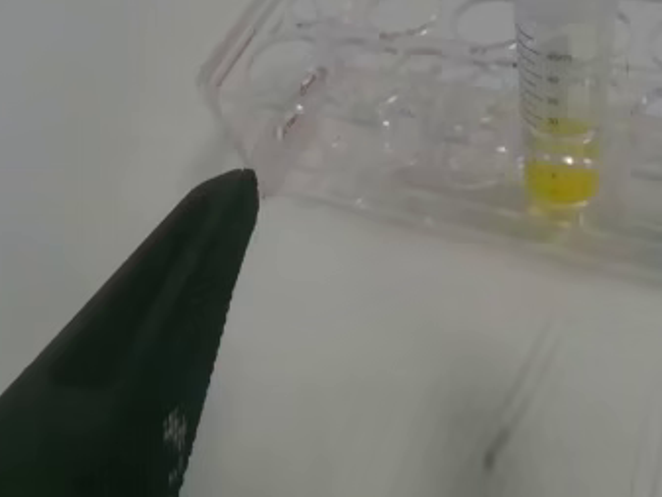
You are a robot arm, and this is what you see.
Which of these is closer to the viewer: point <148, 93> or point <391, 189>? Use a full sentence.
Of point <391, 189> and point <148, 93>, the one nearer the lens is point <391, 189>.
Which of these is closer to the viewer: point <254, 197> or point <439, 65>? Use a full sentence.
Of point <439, 65> and point <254, 197>, the one nearer the lens is point <254, 197>.
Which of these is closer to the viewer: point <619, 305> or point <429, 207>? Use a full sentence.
Of point <429, 207> and point <619, 305>, the one nearer the lens is point <619, 305>.
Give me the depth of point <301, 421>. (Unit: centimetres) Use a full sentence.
The distance between the lens and point <301, 421> is 24.9 centimeters.
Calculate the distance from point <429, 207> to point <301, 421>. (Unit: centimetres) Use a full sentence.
The vector from point <429, 207> to point <301, 421> has a length of 10.5 centimeters.
